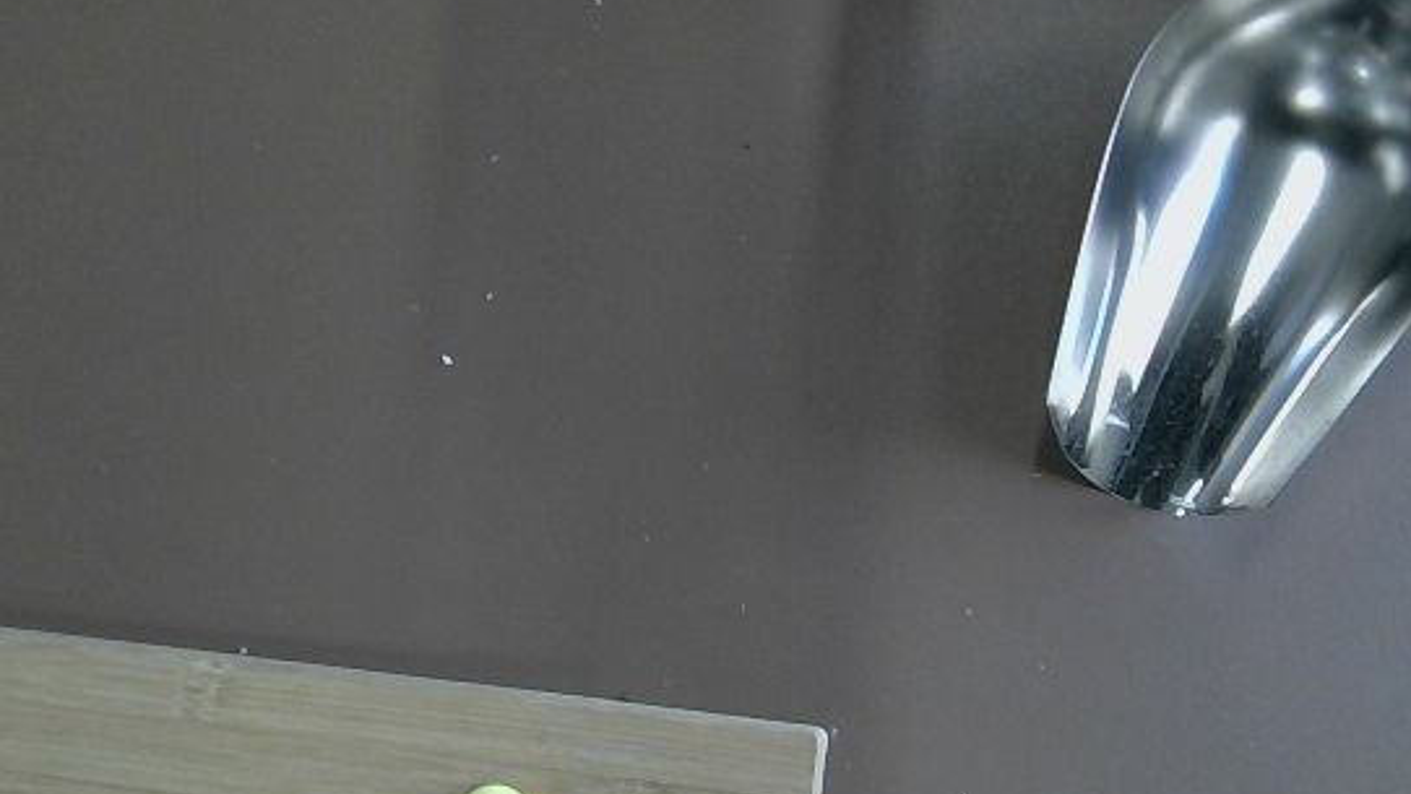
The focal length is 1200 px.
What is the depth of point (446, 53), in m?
0.368
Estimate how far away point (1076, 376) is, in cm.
32.6
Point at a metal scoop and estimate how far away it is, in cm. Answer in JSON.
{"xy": [1305, 154], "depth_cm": 32.1}
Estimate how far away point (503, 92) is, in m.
0.367
